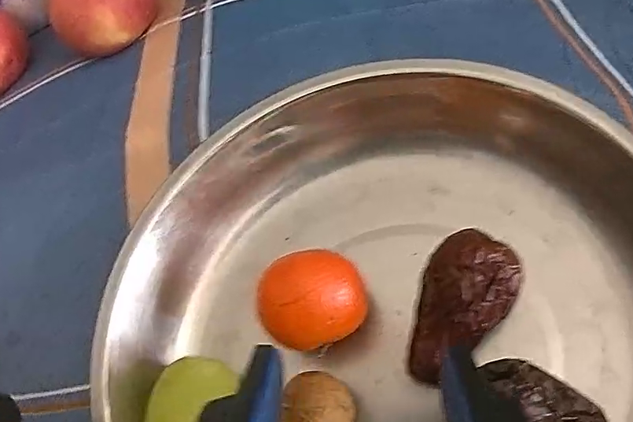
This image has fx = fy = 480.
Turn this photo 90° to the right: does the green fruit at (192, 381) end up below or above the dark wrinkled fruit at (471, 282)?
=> Above.
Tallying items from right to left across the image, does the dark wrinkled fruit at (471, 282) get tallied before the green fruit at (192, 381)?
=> Yes.
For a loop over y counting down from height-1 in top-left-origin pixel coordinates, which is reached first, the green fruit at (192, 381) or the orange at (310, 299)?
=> The green fruit.
